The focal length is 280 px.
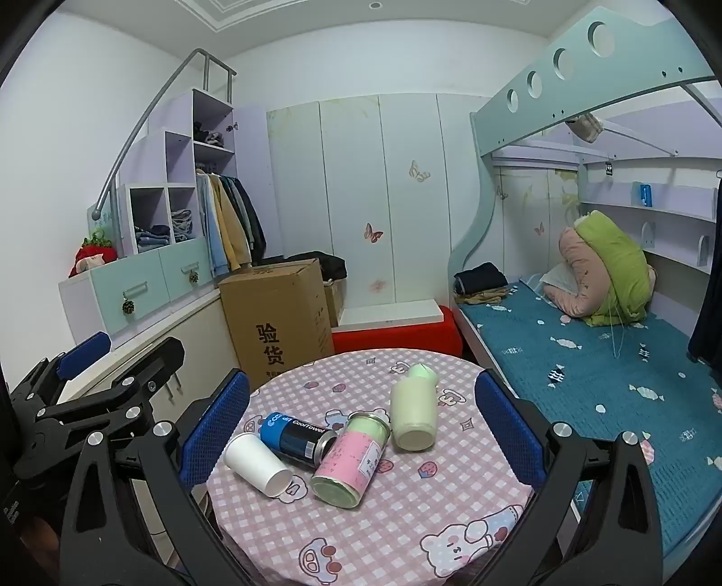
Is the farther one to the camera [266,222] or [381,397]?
[266,222]

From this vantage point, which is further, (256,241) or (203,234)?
(256,241)

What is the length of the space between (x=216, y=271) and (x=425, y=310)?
1243mm

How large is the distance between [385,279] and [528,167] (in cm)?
133.5

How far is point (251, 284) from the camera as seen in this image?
3.894ft

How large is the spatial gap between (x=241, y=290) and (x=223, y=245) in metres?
0.312

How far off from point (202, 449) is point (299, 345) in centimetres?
125.0

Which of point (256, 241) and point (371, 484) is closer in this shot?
point (371, 484)

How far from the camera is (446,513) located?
0.253 meters

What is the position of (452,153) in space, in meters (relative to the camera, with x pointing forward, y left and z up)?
(1.612, -0.609, 0.930)

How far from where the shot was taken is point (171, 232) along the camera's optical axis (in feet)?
3.416

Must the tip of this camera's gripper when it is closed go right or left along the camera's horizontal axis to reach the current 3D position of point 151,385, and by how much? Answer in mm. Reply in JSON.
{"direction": "left", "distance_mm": 101}

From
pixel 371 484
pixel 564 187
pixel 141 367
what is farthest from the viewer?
pixel 564 187

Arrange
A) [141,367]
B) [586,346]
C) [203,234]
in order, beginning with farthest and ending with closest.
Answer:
[203,234] > [586,346] > [141,367]

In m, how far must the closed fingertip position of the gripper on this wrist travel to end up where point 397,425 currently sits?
0.287

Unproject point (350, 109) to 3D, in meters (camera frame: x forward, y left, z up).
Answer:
(1.571, 0.067, 1.230)

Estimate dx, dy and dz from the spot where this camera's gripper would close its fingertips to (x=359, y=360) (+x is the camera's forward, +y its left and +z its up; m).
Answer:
(0.530, 0.004, -0.127)

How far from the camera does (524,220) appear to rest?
168.6 cm

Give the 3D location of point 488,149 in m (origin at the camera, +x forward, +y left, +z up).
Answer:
(1.416, -0.781, 0.878)

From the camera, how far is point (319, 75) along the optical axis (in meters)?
1.505

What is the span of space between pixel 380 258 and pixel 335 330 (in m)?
0.576

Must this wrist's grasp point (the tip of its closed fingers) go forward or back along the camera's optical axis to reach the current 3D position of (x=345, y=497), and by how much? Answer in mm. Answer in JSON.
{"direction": "forward", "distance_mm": 141}

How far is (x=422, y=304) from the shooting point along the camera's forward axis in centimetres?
182.1

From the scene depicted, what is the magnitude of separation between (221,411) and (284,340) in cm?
123.9

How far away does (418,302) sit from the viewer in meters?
1.872

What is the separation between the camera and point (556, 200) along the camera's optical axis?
1607mm

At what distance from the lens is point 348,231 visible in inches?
71.58
